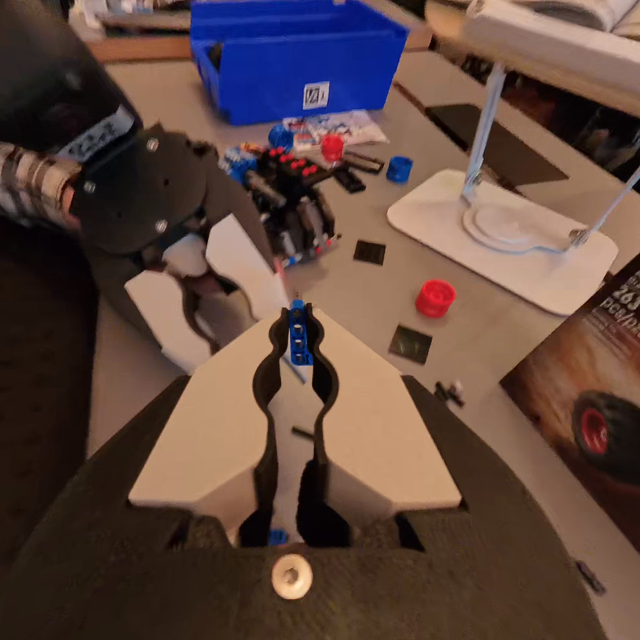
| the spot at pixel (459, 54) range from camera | 2.259 meters |
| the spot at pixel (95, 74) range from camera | 0.117 meters |
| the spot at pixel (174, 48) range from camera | 0.665 meters |
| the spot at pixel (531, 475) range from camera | 0.240 meters |
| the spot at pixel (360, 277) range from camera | 0.351 meters |
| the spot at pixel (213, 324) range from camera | 0.295 meters |
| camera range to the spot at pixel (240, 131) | 0.526 meters |
